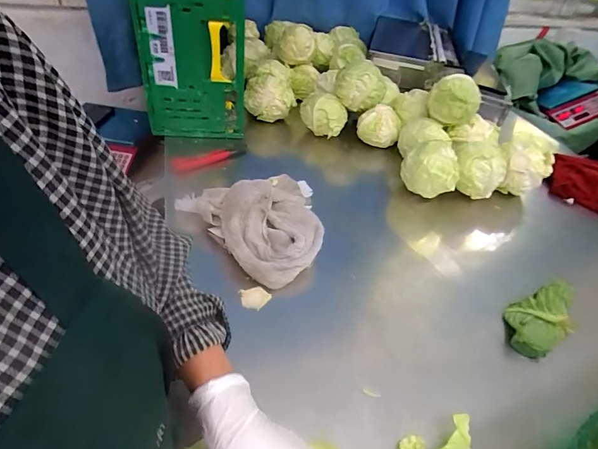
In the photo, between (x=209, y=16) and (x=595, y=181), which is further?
(x=595, y=181)

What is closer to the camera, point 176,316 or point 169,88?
point 176,316

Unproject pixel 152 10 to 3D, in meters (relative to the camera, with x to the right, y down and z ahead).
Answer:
(-0.280, -0.407, 0.687)

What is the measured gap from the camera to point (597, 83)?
1581 mm

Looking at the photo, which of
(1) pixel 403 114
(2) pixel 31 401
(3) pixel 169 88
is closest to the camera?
(2) pixel 31 401

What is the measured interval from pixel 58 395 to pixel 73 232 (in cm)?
7.7

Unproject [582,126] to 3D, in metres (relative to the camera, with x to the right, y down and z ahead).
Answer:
(1.202, -0.417, 1.524)

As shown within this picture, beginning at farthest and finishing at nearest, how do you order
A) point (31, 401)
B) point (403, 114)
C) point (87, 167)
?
point (403, 114) → point (87, 167) → point (31, 401)

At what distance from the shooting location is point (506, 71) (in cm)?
153.9

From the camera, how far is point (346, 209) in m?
0.83

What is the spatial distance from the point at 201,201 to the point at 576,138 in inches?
65.99

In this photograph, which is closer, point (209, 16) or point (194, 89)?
point (209, 16)

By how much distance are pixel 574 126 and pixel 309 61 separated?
4.045 feet

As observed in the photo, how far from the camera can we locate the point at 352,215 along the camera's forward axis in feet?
2.69

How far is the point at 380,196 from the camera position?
0.84m

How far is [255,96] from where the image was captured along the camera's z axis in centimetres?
91.2

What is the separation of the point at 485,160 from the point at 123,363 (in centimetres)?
73.5

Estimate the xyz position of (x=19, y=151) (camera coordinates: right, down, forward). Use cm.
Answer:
(-12.8, -3.3, 16.6)

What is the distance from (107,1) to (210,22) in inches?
17.48

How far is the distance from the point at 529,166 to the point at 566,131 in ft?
3.29

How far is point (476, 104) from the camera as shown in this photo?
81.4 cm

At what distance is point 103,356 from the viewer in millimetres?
192

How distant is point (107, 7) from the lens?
959mm
